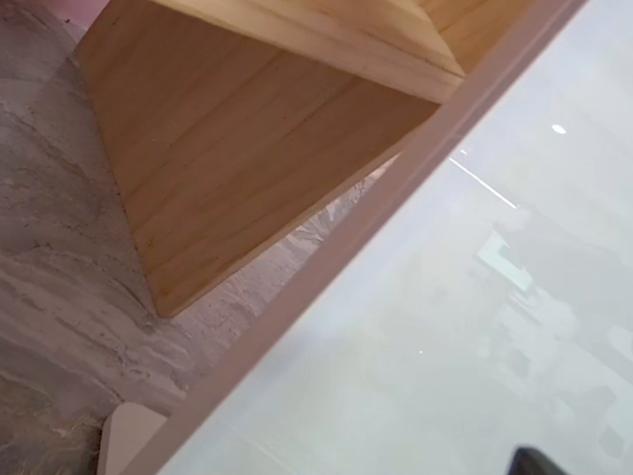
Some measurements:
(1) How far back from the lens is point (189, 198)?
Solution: Maybe 13.2 inches.
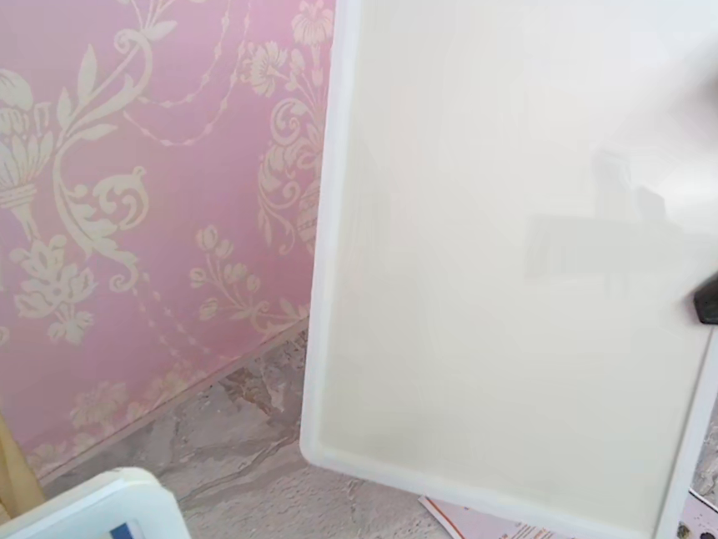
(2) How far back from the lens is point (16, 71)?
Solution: Maybe 17.7 inches.
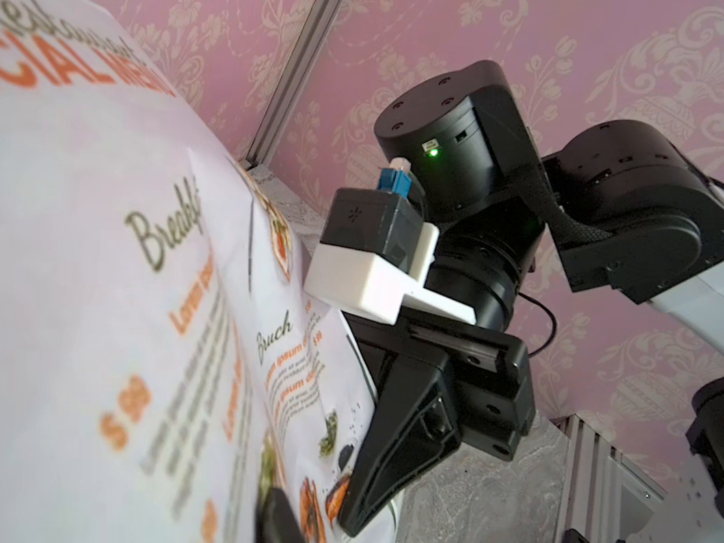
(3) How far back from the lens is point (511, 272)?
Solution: Maybe 11.4 inches.
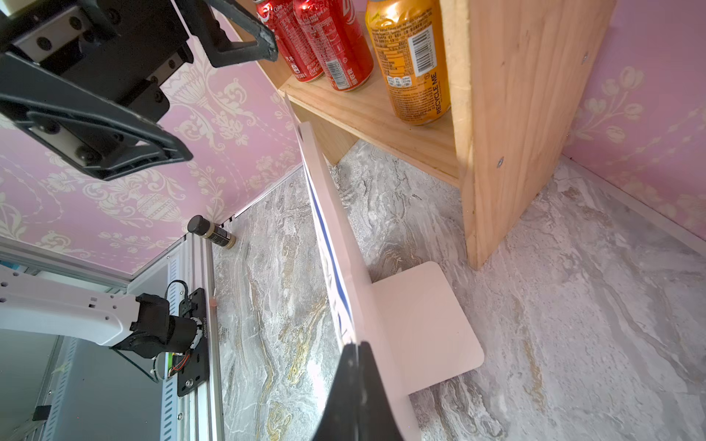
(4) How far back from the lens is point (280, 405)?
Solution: Maybe 16.0 inches.
